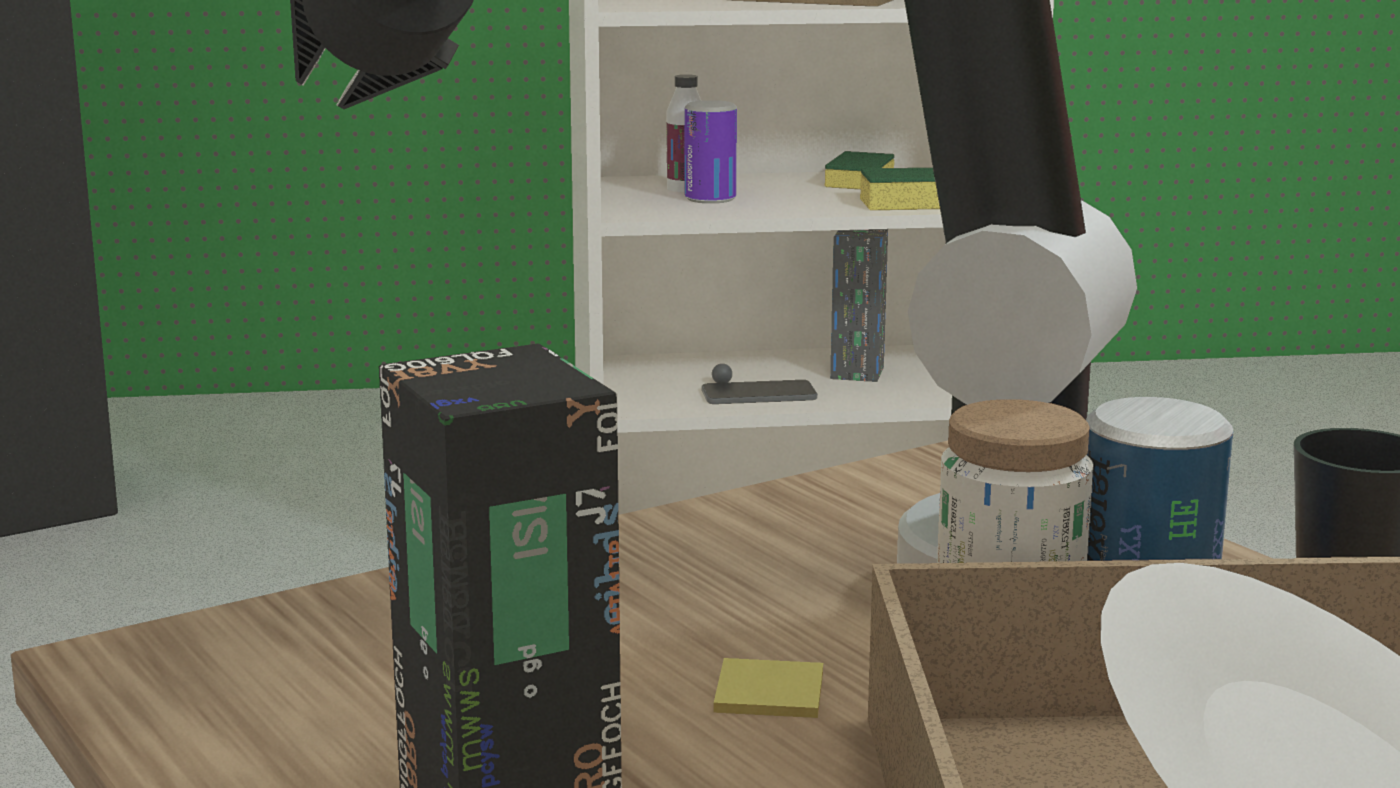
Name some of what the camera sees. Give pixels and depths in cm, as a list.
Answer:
- tile (769, 688): 88.8 cm

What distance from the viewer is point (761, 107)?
2632 millimetres

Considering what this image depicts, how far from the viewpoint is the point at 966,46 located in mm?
911

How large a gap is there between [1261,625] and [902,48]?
6.486 ft

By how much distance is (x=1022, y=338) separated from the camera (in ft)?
3.031

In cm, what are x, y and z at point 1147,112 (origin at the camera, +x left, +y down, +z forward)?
(-80.2, -50.5, 349.0)

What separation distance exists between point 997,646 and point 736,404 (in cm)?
164.6

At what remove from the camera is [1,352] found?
106.49 inches

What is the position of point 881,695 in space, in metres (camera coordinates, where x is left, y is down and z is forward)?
(-0.077, 0.127, 0.821)

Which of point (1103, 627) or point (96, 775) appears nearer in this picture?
point (1103, 627)

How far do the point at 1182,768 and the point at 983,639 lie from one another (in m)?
0.239

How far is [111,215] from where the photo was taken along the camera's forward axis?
331.1 centimetres

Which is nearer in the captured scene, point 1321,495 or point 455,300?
point 1321,495

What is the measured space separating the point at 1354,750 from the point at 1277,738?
42mm

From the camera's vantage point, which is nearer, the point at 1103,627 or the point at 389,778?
the point at 1103,627

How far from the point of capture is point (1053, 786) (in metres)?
0.806

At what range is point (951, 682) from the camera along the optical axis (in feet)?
2.817

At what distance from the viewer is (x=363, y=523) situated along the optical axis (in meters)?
2.830
